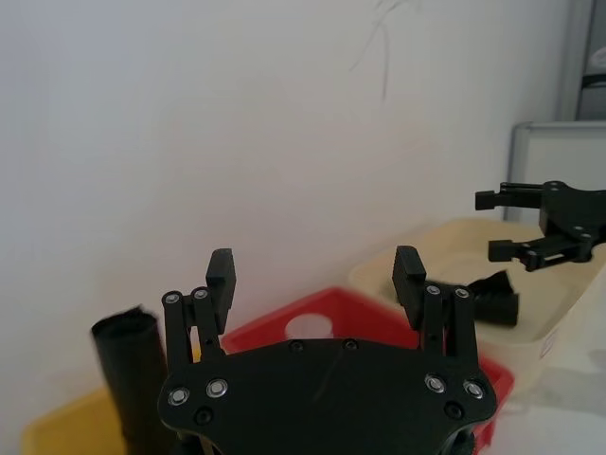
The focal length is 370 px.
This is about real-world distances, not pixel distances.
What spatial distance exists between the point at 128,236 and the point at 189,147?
110mm

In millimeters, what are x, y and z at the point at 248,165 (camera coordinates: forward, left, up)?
(440, 63, 74)

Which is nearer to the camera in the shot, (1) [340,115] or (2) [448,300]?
(2) [448,300]

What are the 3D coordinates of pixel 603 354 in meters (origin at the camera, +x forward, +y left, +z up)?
(0.471, -0.385, -0.160)

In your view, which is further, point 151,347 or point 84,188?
point 84,188

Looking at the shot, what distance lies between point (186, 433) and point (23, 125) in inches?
12.33

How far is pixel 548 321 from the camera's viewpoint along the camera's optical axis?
1.746ft

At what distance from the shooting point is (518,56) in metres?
0.804

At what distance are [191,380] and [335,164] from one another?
449 mm

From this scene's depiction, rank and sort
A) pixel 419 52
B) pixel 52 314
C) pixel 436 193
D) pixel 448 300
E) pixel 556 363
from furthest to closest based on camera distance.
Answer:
1. pixel 436 193
2. pixel 419 52
3. pixel 556 363
4. pixel 52 314
5. pixel 448 300

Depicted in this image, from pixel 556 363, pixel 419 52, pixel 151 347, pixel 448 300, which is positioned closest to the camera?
pixel 448 300

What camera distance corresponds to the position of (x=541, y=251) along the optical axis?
0.293m

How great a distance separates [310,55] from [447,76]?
0.313 metres

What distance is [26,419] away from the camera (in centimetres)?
33.2

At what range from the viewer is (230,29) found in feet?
1.232

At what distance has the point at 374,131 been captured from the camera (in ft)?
1.839

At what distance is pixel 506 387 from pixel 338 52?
1.359ft

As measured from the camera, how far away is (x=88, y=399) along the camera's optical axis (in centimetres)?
34.2

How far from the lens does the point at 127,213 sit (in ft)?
1.195

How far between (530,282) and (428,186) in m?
0.237

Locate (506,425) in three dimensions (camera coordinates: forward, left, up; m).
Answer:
(0.371, -0.205, -0.197)

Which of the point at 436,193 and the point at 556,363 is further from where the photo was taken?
the point at 436,193

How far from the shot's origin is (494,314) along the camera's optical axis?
53.0 centimetres
